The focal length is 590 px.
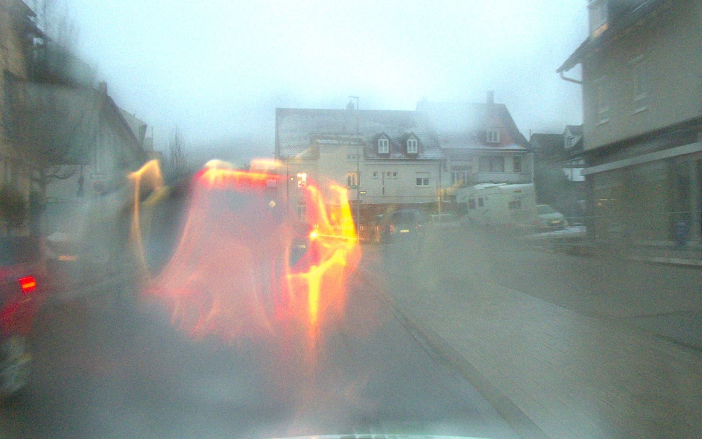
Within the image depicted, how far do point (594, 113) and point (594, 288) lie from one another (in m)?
12.4

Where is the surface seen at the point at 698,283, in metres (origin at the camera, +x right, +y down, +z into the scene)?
(6.68, 1.26, 11.53)

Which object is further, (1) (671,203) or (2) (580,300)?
(1) (671,203)

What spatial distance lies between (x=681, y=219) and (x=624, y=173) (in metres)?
3.12

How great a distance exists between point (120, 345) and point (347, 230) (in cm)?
3151

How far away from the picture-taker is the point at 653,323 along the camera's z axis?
799 centimetres

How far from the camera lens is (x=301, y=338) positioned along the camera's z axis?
776 cm

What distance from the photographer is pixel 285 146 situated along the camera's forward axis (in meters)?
56.2

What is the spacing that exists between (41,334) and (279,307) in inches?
210

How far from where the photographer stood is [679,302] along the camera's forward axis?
9386 millimetres

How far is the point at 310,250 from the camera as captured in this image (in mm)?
23325

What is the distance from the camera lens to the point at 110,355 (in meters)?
6.81

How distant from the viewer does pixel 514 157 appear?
201 feet

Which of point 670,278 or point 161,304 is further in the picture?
point 670,278

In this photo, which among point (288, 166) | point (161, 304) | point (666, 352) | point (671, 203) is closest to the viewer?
point (666, 352)

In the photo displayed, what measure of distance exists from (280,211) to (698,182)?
51.8 meters

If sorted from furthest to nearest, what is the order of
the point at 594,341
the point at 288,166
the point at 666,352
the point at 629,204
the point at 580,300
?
1. the point at 288,166
2. the point at 629,204
3. the point at 580,300
4. the point at 594,341
5. the point at 666,352

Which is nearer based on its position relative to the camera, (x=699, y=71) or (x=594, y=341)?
(x=594, y=341)

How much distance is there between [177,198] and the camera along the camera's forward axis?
38685 millimetres

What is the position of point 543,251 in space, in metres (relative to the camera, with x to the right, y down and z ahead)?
(7.13, 1.29, 22.55)

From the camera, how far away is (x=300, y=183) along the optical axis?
55.7 metres

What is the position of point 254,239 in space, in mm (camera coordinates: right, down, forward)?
(-11182, 2395, 64444)

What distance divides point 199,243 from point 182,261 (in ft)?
4.18
